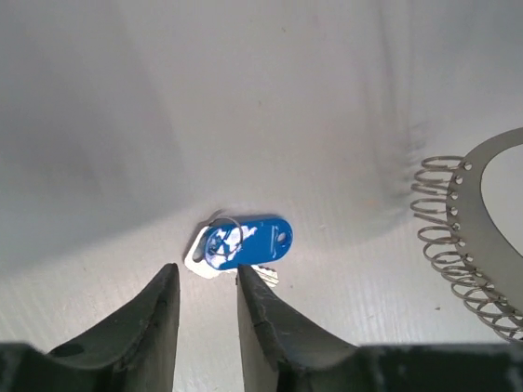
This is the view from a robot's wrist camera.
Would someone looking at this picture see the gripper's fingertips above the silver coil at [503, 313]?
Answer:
Yes.
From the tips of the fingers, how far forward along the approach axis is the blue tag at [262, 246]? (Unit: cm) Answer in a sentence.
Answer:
The approach-axis offset between the TCP and the blue tag at [262, 246] is 3 centimeters.
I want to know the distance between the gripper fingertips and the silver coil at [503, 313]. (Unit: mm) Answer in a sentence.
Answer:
The silver coil at [503, 313] is located 137 millimeters from the end effector's fingertips.
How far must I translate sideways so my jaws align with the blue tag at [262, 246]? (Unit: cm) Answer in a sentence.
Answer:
The off-center distance of the blue tag at [262, 246] from the gripper centerline is 3 centimeters right.
